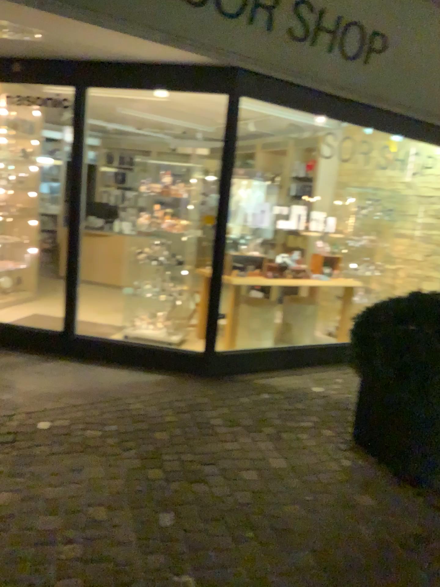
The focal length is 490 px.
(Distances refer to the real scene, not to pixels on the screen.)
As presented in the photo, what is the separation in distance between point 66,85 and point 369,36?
8.19 feet

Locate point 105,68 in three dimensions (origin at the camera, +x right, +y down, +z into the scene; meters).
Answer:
(-0.87, -1.67, 3.77)

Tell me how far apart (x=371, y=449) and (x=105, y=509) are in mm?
1606

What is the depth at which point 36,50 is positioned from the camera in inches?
144

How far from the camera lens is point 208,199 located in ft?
16.2

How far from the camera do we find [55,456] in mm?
2561

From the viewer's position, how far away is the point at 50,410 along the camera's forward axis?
3.07m

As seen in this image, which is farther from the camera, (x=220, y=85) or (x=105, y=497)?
(x=220, y=85)

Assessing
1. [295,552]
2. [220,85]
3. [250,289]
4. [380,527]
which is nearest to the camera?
[295,552]

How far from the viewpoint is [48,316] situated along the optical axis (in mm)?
4449

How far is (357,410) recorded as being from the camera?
3082mm

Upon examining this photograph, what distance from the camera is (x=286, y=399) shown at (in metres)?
3.63

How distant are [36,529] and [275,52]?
3.37m

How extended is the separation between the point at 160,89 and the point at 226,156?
2.38 feet

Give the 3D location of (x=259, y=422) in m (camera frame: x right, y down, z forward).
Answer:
(0.26, 0.88, 3.21)

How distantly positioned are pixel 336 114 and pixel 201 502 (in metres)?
3.22

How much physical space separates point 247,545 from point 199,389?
5.36 ft

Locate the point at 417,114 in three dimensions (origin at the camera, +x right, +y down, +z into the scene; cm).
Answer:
(181, -158, 450)

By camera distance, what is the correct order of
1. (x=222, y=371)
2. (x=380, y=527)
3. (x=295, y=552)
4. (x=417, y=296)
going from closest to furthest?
(x=295, y=552) → (x=380, y=527) → (x=417, y=296) → (x=222, y=371)

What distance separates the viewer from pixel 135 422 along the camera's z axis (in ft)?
9.95

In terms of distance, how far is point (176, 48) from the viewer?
330 centimetres

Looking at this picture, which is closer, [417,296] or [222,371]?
[417,296]
